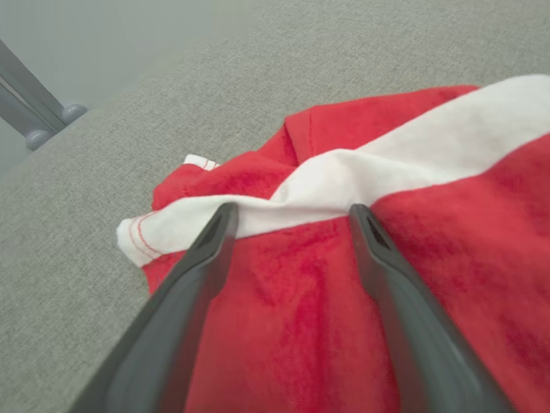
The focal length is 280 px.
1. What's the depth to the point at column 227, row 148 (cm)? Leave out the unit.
17.5
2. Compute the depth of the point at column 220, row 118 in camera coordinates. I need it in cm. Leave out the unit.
19.1
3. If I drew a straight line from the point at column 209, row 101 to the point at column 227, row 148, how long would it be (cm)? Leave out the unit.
5.3
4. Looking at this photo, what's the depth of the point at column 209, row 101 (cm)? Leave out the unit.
20.4
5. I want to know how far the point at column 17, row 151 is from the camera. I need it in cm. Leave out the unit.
44.7
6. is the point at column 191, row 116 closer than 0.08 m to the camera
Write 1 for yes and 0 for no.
0
